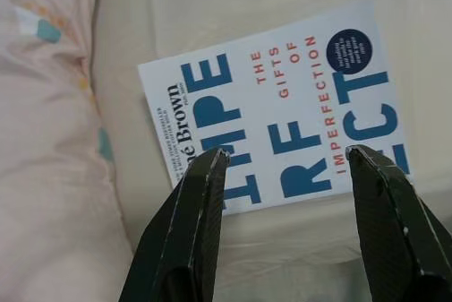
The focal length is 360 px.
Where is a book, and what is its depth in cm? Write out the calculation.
Pixel: (294, 93)
Opposite edges: (162, 152), (393, 85)
Apparent size = √((393 - 162)² + (152 - 85)²) = 241 px
Actual size ≈ 20.5 cm
Depth = focal length · actual size / apparent size = 360 · 20.5 / 241 = 30.6 cm
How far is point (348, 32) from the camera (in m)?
0.286
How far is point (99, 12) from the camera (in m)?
0.438
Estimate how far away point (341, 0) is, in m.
0.365
